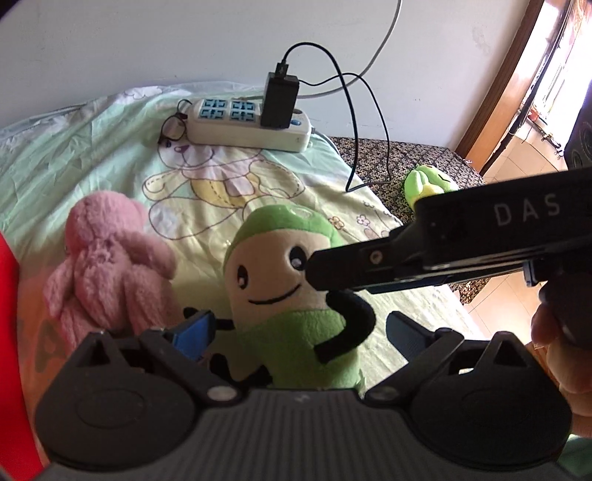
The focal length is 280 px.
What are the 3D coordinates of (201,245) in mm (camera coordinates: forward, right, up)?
(221, -87, 1)

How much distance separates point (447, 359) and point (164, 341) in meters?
0.094

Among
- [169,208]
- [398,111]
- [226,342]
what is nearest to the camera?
[226,342]

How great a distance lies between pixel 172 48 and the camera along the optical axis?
1.181 feet

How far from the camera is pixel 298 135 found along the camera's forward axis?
1.109ft

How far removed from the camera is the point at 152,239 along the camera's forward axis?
0.158 m

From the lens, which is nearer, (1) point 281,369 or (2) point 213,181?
(1) point 281,369

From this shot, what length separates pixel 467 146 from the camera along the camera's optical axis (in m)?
1.017

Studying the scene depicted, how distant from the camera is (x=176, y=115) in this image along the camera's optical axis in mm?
321

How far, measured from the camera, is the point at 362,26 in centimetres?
47.6

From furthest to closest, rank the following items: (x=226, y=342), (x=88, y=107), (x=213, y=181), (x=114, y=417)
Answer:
1. (x=88, y=107)
2. (x=213, y=181)
3. (x=226, y=342)
4. (x=114, y=417)

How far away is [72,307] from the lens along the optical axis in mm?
120

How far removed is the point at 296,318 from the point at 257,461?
94 mm

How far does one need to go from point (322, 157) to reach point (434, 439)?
36.4cm

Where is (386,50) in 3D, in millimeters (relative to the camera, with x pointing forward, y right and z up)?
(555, 209, 502)

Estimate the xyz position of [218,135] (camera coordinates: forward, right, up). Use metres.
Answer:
(0.314, -0.108, 0.139)

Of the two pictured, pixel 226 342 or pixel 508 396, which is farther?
pixel 226 342

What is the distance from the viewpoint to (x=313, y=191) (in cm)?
30.7

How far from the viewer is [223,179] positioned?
0.282 m

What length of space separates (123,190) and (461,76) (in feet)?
3.411

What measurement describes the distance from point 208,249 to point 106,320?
10.9cm

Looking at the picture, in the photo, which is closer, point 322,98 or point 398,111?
point 322,98

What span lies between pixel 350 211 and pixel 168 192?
19.5 cm
